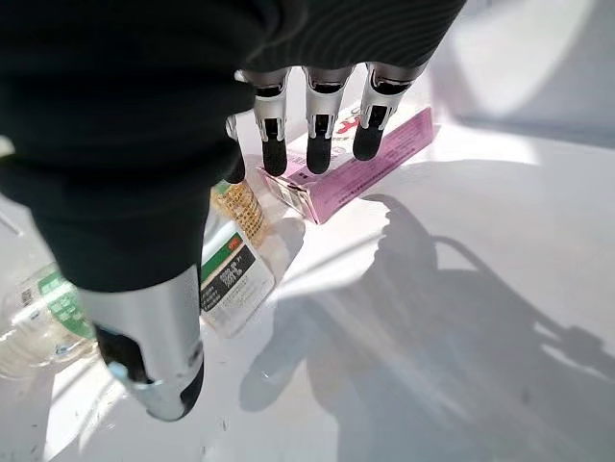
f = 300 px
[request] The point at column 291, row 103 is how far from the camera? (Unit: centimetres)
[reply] Maybe 24 cm.
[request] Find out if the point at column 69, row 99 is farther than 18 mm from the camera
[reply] Yes
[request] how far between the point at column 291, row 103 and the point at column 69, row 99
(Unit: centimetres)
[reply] Close to 22 cm.
